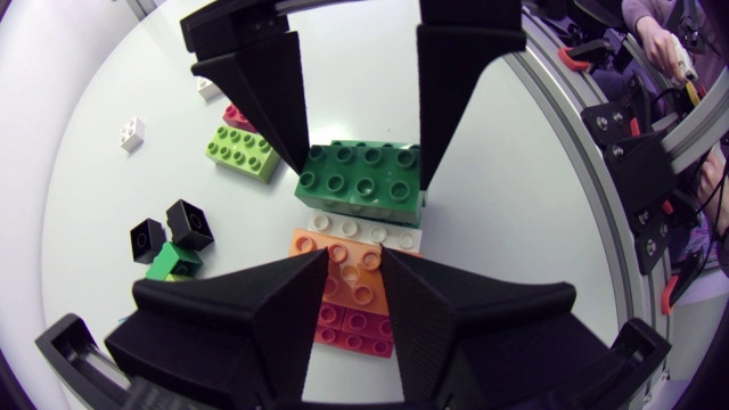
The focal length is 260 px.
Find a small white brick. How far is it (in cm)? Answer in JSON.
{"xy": [350, 228], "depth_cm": 13.8}
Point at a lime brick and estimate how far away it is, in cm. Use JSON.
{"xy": [239, 149], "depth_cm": 18.6}
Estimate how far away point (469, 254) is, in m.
0.163
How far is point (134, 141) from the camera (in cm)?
23.2
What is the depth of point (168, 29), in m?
0.362
